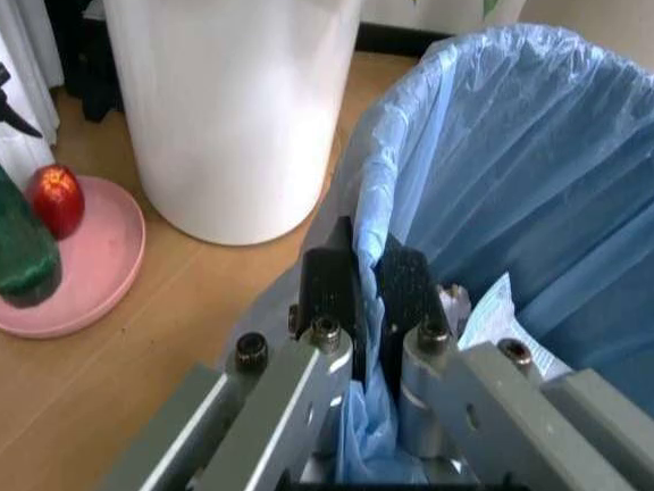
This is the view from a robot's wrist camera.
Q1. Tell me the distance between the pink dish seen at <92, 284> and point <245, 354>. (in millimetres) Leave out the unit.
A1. 522

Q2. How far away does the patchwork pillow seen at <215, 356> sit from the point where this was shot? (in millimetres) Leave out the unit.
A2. Not visible.

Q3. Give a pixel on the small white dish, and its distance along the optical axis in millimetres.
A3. Not in view.

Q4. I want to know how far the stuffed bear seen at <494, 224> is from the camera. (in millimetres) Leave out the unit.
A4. Not in this picture.

